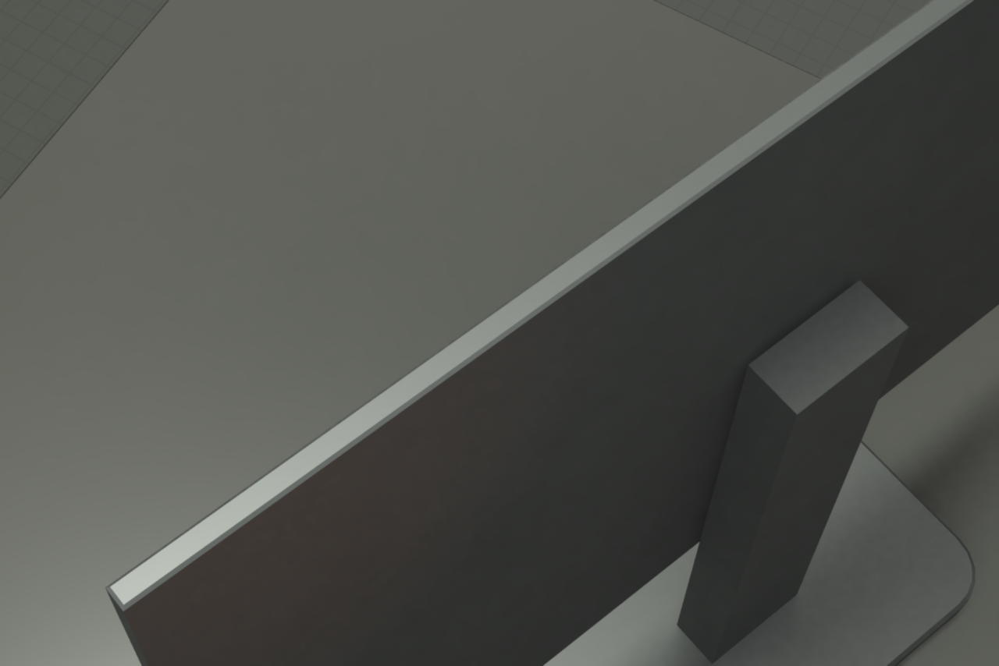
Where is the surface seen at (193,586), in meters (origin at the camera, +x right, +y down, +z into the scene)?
(-0.078, 0.065, 0.495)

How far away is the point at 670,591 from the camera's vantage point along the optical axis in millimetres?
928

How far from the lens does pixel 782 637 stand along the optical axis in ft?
3.012

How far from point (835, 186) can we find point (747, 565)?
0.240m

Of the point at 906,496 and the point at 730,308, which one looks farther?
the point at 906,496

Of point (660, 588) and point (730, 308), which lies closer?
point (730, 308)

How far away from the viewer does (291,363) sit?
99.5cm

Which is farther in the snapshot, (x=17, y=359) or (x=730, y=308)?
(x=17, y=359)

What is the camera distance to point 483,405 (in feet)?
1.775

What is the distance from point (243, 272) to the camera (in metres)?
1.020

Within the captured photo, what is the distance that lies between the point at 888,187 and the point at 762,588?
26.7cm

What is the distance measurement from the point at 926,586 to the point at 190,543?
1.749 feet

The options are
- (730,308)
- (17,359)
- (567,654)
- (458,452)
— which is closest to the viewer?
(458,452)

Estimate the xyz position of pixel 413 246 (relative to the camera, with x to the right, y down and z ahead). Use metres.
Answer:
(-0.046, -0.046, 1.029)

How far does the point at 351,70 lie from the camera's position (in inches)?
42.63

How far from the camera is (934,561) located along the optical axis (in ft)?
3.075

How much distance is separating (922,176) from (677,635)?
327 millimetres

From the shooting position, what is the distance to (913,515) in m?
0.949

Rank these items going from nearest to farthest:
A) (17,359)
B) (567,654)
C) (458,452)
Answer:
(458,452) < (567,654) < (17,359)

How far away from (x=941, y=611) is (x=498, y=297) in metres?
0.276

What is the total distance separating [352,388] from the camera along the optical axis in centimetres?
98.9

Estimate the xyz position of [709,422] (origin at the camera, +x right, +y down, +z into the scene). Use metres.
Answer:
(0.077, 0.033, 0.709)

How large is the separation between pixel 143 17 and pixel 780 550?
1.281 m
